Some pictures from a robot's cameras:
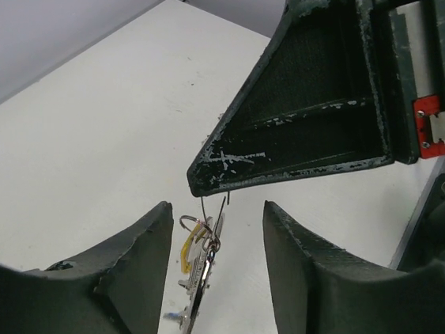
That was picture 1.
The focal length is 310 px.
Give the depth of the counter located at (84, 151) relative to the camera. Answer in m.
Approximately 0.519 m.
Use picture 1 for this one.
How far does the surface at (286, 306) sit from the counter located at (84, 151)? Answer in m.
Approximately 0.498 m.
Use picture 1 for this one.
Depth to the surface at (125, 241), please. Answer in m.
Approximately 0.093 m.
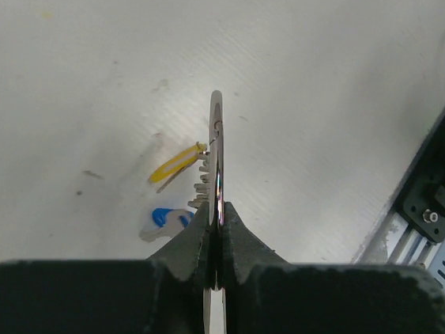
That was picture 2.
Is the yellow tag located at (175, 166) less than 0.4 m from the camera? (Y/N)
Y.
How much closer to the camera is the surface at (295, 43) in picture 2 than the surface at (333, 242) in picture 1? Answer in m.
0.155 m.
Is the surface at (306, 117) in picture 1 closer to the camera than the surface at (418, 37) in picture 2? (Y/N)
Y.
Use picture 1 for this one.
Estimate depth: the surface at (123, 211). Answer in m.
Approximately 0.458 m.
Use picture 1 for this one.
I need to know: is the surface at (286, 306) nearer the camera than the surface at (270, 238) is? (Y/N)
Y.
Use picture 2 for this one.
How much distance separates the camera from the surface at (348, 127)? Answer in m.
Approximately 0.294 m.
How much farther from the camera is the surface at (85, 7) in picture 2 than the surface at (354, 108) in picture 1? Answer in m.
0.106 m.
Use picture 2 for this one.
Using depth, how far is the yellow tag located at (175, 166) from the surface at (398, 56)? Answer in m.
Approximately 0.251 m.
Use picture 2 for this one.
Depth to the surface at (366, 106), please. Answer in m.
Approximately 0.301 m.
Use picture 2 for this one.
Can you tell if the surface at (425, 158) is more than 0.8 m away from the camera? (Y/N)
N.
